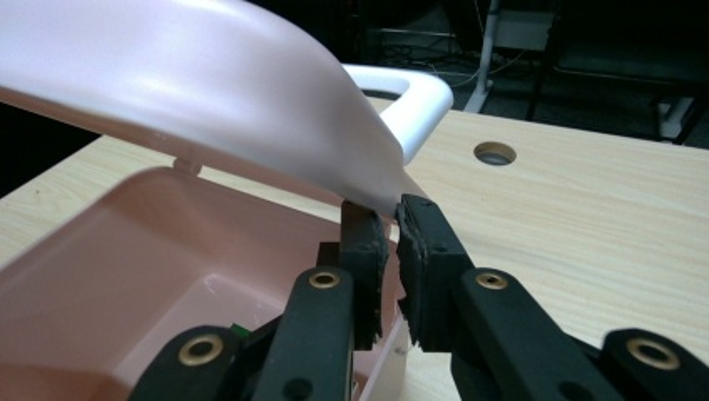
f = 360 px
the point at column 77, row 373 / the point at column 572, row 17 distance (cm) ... 129.4
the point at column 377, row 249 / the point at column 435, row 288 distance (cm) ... 1.5
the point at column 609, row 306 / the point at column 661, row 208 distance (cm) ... 14.3
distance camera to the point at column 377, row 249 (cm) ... 8.0
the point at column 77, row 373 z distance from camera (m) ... 0.253
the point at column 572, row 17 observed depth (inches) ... 40.2
